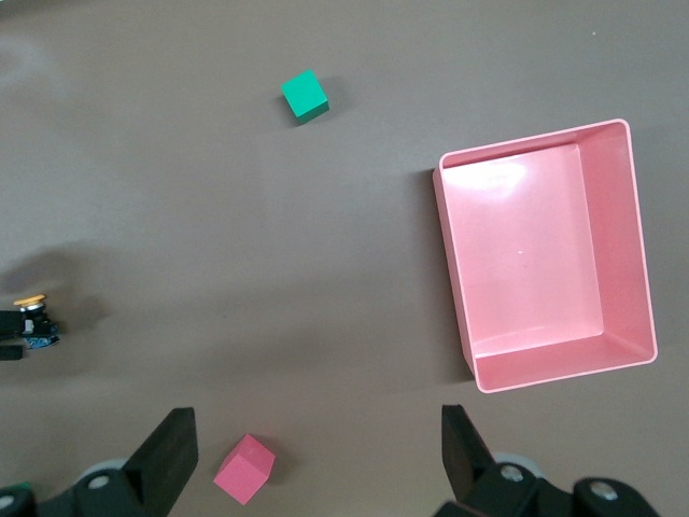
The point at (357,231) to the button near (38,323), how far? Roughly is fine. 0.50 metres
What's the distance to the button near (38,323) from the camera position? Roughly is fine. 0.62 metres
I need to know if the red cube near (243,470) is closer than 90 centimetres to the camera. yes
